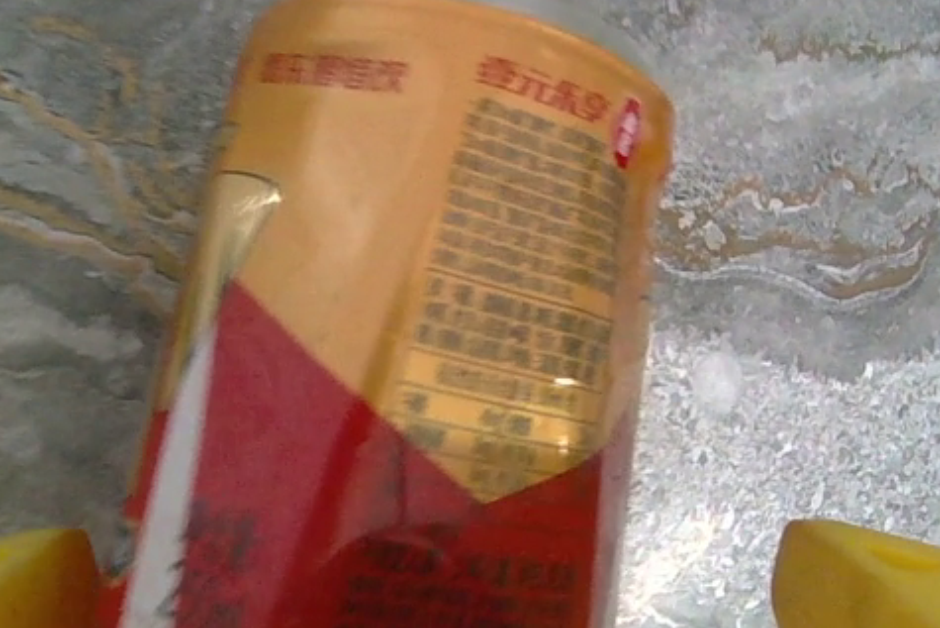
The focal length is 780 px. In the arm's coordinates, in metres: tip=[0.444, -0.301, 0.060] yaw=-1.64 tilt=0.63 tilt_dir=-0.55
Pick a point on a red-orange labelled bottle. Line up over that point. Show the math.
Red-orange labelled bottle: at (412, 397)
Spot straight below the gripper: (432, 568)
Offset right in the picture ≈ -0.010 m
Offset up in the picture ≈ 0.022 m
Picture right, in the arm's axes = (cos(yaw), sin(yaw)) = (cos(-1.64), sin(-1.64)) = (-0.069, -0.998)
Picture up, in the arm's axes = (-sin(yaw), cos(yaw)) = (0.998, -0.069)
Move = offset right × picture right + offset up × picture up = -0.010 × (-0.069, -0.998) + 0.022 × (0.998, -0.069) = (0.023, 0.008) m
Target = tip + move = (0.444, -0.301) + (0.023, 0.008) = (0.467, -0.293) m
Distance to move = √(0.023² + 0.008²) = 0.024 m
Lined up to begin with (within 0.02 m)? 0.024 ≥ 0.02, so no
